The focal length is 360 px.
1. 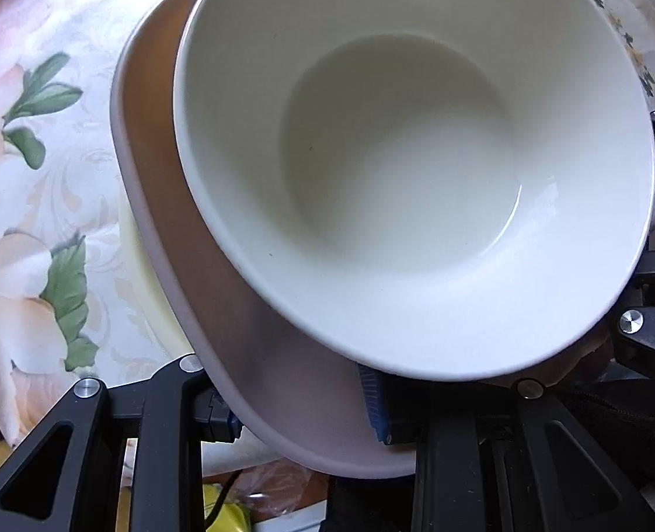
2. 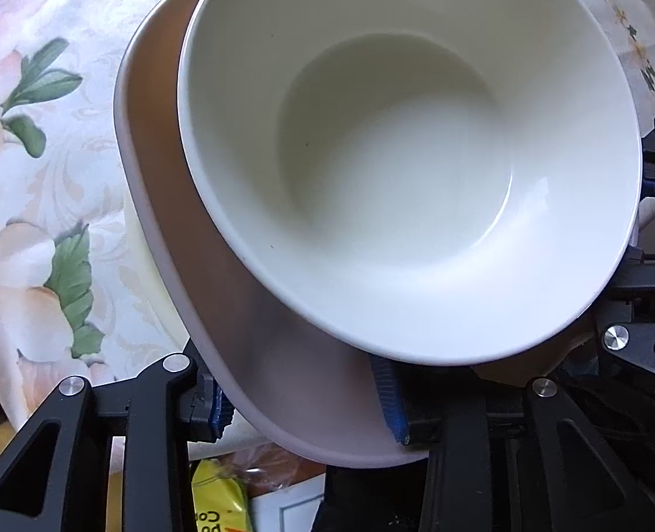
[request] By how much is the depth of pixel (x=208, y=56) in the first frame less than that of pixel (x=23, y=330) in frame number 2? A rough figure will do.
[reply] 8 cm
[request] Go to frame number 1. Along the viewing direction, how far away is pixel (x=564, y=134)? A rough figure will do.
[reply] about 9 cm
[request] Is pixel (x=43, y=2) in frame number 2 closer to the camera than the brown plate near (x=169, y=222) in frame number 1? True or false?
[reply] false
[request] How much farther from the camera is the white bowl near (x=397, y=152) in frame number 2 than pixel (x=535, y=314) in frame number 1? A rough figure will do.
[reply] 5 cm
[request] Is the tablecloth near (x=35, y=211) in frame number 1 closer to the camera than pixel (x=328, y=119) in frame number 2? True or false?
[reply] false
